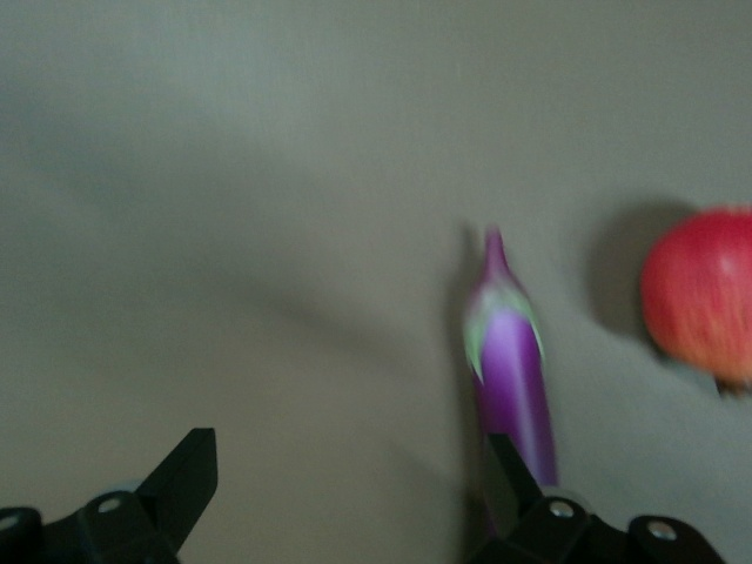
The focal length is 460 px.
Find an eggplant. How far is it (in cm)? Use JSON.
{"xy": [511, 377], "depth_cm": 21.9}
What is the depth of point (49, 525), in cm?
10.4
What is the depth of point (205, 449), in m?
0.141
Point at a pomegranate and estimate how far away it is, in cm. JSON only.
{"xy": [704, 294], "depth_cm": 18.8}
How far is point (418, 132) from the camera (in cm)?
24.6
